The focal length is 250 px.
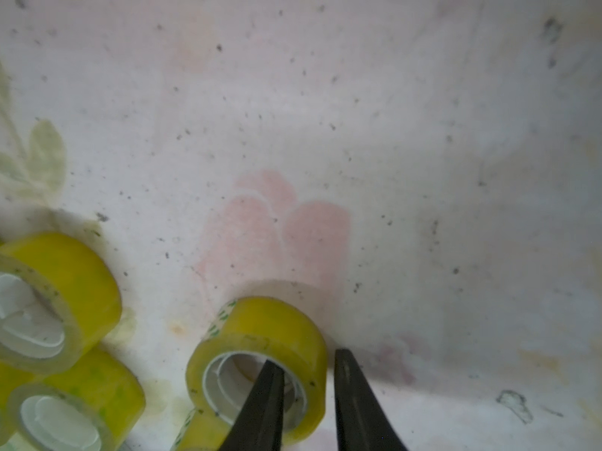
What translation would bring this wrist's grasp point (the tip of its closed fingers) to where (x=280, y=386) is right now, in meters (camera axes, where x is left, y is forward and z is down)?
(0.009, -0.017, -0.003)

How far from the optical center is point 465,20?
0.061m

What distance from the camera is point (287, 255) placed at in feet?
0.290

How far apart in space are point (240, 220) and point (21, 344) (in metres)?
0.099

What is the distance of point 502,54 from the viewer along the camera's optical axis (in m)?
0.062

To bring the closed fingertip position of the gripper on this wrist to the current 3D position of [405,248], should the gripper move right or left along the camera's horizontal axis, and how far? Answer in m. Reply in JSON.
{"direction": "right", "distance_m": 0.031}

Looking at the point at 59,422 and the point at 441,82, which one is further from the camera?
the point at 59,422

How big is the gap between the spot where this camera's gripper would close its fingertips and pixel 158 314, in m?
0.064

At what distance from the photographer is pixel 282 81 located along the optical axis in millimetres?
71

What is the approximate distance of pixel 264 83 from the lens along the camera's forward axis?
0.072 metres

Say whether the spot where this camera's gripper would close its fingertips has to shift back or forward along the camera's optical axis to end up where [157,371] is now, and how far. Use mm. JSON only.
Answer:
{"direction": "forward", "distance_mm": 21}

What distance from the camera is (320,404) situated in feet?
0.280

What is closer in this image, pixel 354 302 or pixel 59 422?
pixel 354 302

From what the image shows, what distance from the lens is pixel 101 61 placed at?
0.252ft

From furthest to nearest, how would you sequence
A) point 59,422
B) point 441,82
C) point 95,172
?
point 59,422, point 95,172, point 441,82

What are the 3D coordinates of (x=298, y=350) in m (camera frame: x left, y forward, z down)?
(0.001, 0.083, 0.038)

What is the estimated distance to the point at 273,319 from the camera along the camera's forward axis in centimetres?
8.8

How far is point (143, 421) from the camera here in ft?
0.426

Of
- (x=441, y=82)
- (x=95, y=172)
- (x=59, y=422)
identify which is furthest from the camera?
(x=59, y=422)

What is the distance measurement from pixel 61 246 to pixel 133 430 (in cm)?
9.9

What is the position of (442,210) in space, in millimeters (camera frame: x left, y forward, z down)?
(-43, 76, -4)

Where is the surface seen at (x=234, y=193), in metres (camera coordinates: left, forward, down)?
(0.022, 0.084, -0.010)

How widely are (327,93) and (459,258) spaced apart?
6.3 cm

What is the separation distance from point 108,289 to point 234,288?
5.0 cm

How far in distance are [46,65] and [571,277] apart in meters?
0.174

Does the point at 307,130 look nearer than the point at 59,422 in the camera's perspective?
Yes

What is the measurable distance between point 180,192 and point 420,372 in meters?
0.107
